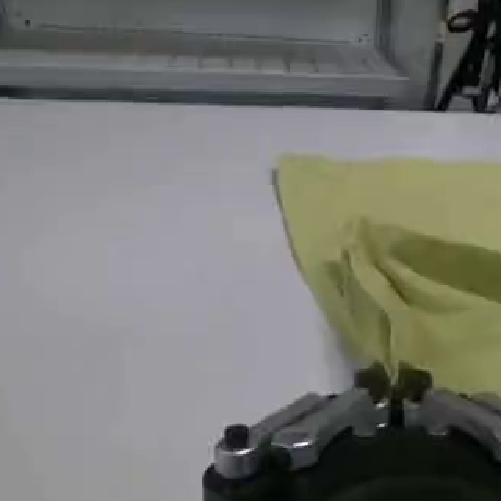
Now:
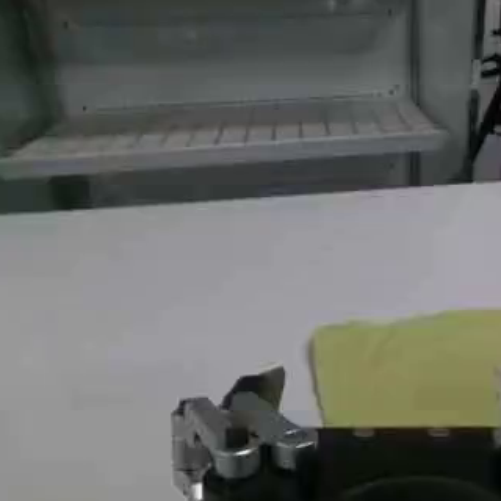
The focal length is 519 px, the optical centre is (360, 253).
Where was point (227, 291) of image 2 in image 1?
[135, 178]
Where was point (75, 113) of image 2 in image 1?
[16, 26]
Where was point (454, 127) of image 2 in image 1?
[418, 76]
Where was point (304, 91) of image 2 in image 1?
[269, 30]
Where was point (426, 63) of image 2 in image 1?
[397, 9]
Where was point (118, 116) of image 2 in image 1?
[65, 35]
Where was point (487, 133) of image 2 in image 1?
[454, 92]
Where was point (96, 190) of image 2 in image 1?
hidden
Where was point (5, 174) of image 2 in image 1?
out of view
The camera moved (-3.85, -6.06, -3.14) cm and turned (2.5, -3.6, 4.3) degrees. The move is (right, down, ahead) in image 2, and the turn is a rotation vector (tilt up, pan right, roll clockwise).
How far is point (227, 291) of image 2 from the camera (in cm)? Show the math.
Same point in image 1: (135, 178)
Lens distortion: small
With the camera's turn undone = (135, 178) rotated by (-2.5, 3.6, -4.3) degrees = (170, 218)
Shift in y = 218 - 291 = -73 px
Pixels from centre = 218 - 253 = -35 px
Depth = (focal length * move down - pixels from centre * move ahead) / shift = (519 * (-6.06) - (-35) * (-3.14)) / (-73) = (-3145.14 - 109.9) / (-73) = -3255.04 / (-73) = 44.6 cm
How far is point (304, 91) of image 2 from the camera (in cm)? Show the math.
Same point in image 1: (269, 30)
Lens distortion: small
With the camera's turn undone = (269, 30) rotated by (-2.5, 3.6, -4.3) degrees = (288, 64)
Shift in y = 64 - 91 = -27 px
Pixels from centre = 64 - 253 = -189 px
Depth = (focal length * move down - pixels from centre * move ahead) / shift = (519 * (-6.06) - (-189) * (-3.14)) / (-27) = (-3145.14 - 593.46) / (-27) = -3738.6 / (-27) = 138.5 cm
